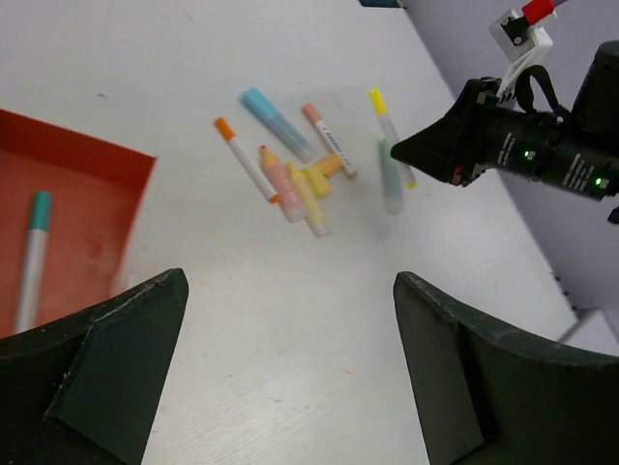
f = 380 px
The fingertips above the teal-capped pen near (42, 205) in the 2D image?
no

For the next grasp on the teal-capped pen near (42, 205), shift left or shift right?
left

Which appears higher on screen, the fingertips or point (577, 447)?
the fingertips

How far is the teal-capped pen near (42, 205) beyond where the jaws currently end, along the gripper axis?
10.7 cm

